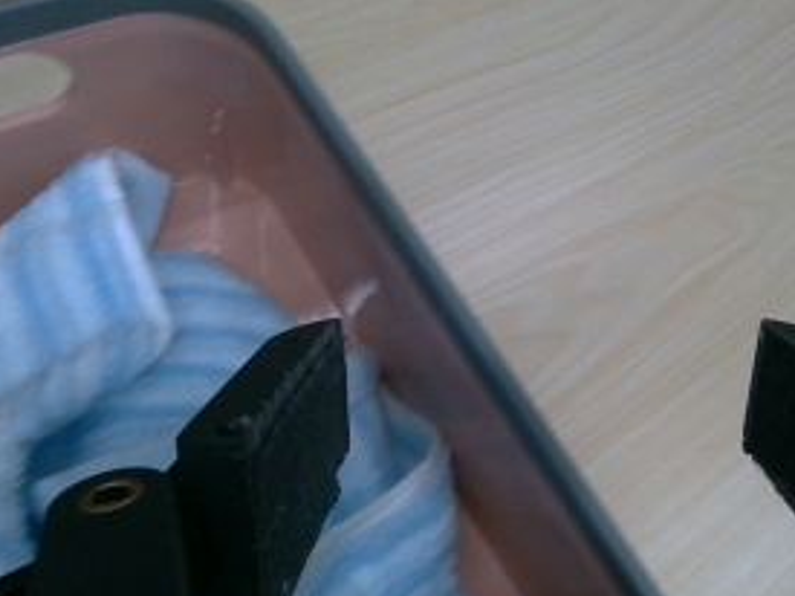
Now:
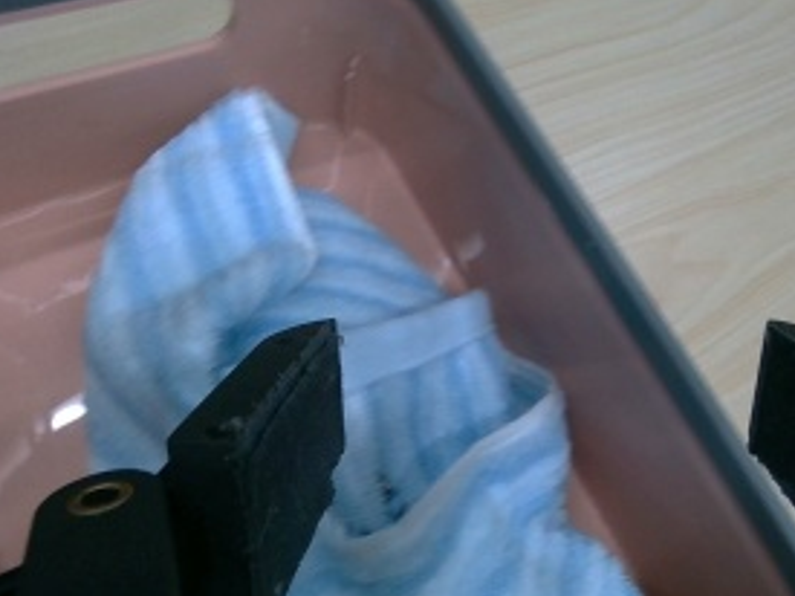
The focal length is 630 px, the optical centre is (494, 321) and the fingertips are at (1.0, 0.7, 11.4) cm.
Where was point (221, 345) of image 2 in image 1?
[31, 459]
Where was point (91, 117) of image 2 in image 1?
out of view
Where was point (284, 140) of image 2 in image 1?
[152, 201]
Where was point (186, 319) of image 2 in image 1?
out of view
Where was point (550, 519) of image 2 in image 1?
[433, 590]
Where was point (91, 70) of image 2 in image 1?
out of view
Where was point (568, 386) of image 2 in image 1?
[453, 441]
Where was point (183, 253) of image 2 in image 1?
[20, 342]
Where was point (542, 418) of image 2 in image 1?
[418, 485]
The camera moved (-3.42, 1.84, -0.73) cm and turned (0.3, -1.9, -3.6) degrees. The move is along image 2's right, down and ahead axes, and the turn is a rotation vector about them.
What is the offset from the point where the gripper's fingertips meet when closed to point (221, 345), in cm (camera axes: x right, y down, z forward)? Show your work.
In image 1: (31, 459)
Lens distortion: small
Corrected for the turn = (31, 459) rotated by (-0.3, 1.9, 3.6) degrees = (54, 431)
Shift in x = 54 − 221 = -167 px
Pixels from centre = 54 − 494 = -440 px
Depth = (focal length × move right − pixels from centre × move ahead) ÷ shift = (630 × (-3.42) − (-440) × (-0.73)) ÷ (-167) = (-2154.6 − 321.2) ÷ (-167) = -2475.8 ÷ (-167) = 14.8 cm
Right of the camera = (x − centre x) × depth ÷ focal length = (221 − 494) × 14.8 ÷ 630 = -6.4 cm
Down from the camera = (y − centre y) × depth ÷ focal length = (345 − 321) × 14.8 ÷ 630 = 0.6 cm
Offset = (right, down, depth) − fingertips = (-6.4, 0.6, 14.8) − (1.0, 0.7, 11.4) = (-7.4, -0.1, 3.4) cm
If I closed now, would that point be between the fingertips? no
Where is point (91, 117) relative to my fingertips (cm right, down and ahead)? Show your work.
In image 1: out of view, so can't triangulate
Depth ≈ 20.6 cm
Right of the camera ≈ -13.4 cm
Down from the camera ≈ -6.8 cm
Offset = (right, down, depth) − fingertips = (-13.4, -6.8, 20.6) − (1.0, 0.7, 11.4) = (-14.4, -7.5, 9.2) cm
If I closed now, would that point be between the fingertips? no
